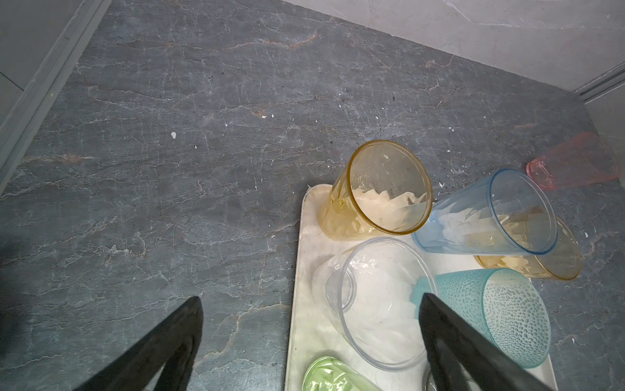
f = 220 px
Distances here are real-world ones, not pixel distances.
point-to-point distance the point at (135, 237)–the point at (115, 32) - 0.309 m.
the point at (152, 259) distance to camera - 0.255 m.
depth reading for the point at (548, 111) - 0.546 m.
